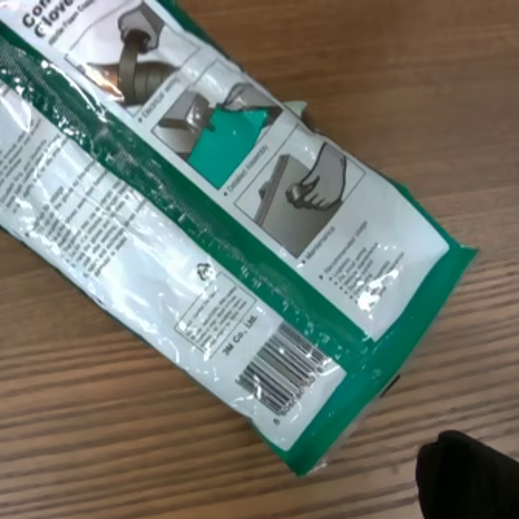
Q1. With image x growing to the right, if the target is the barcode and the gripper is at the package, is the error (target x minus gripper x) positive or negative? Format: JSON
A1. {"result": "positive"}

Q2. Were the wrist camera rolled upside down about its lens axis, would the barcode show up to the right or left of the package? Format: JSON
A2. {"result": "left"}

